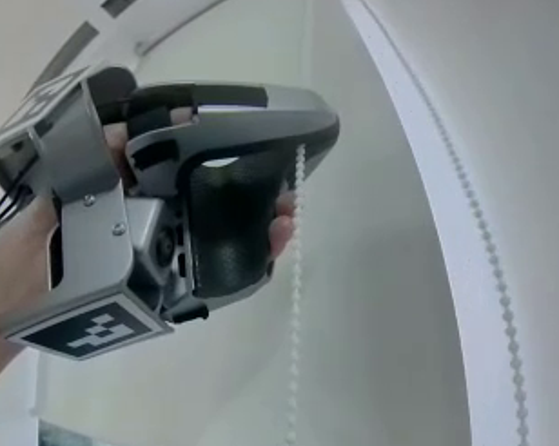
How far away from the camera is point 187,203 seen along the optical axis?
0.158 m

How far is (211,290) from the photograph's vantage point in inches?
5.67

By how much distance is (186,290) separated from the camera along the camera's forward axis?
0.462ft

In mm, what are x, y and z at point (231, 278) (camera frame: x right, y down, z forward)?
(-27, 29, 147)

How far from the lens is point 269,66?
522mm

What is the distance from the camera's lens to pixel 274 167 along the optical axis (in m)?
0.172

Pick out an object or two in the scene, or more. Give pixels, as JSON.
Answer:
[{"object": "bead chain", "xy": [293, 341]}]

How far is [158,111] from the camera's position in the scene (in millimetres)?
135

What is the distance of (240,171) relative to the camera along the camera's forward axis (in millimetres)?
170

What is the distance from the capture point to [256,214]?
159 millimetres
